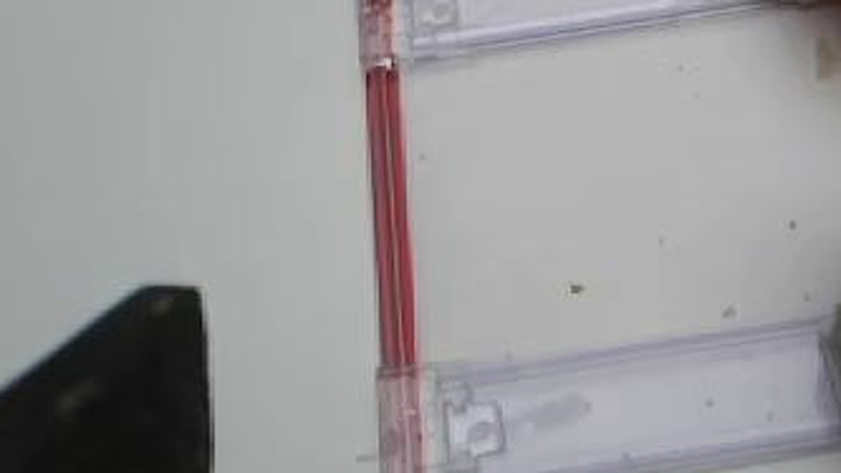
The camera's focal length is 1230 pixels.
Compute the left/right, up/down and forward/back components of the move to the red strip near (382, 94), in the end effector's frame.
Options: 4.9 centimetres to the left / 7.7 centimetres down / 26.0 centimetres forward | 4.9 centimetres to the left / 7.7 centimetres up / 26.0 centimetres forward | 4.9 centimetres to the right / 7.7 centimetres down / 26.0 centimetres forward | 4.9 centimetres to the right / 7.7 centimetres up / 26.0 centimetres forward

4.9 centimetres to the left / 7.7 centimetres down / 26.0 centimetres forward

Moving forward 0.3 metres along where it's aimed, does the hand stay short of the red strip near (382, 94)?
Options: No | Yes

No

